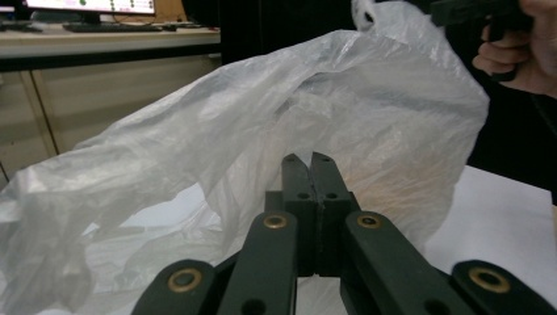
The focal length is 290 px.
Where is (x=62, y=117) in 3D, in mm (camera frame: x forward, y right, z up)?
(1241, -950, 177)

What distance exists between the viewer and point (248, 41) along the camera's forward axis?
1289mm

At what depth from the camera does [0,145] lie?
1131 mm

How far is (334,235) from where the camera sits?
0.08m

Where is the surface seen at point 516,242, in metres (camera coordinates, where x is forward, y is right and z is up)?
(0.379, 0.319, -0.113)

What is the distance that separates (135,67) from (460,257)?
4.838 ft

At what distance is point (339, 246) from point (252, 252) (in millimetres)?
28

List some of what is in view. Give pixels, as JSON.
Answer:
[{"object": "bag", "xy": [199, 163]}]

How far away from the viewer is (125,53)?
1.02m

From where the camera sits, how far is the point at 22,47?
82.1cm

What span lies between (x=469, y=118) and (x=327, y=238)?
0.14 meters

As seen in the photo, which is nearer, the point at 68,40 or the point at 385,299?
the point at 385,299

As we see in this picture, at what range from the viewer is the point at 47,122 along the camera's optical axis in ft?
3.97

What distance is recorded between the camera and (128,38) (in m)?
1.00

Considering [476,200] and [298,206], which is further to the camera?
[476,200]

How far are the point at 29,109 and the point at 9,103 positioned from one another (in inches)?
2.54

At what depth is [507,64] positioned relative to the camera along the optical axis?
0.37m

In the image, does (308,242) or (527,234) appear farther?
(527,234)
